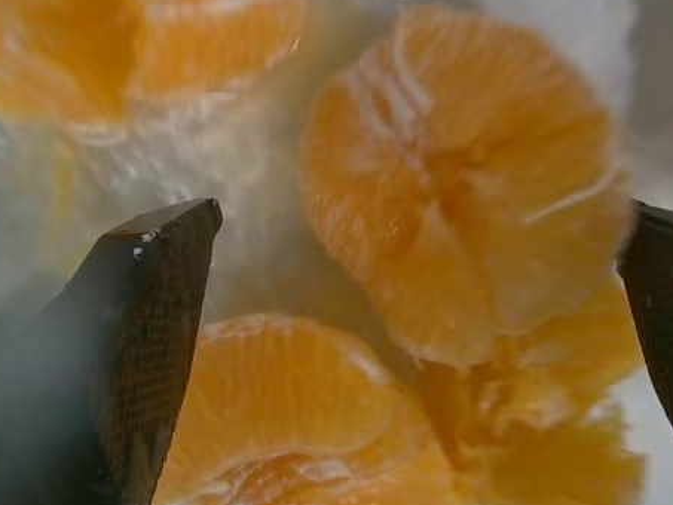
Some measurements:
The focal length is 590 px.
In the real world, how wide is the orange segments?
Options: 289 millimeters | 161 millimeters | 90 millimeters | 50 millimeters
Answer:
50 millimeters
How far does the camera sit from the orange segments?
Options: 29 millimeters | 53 millimeters | 96 millimeters
Answer:
96 millimeters
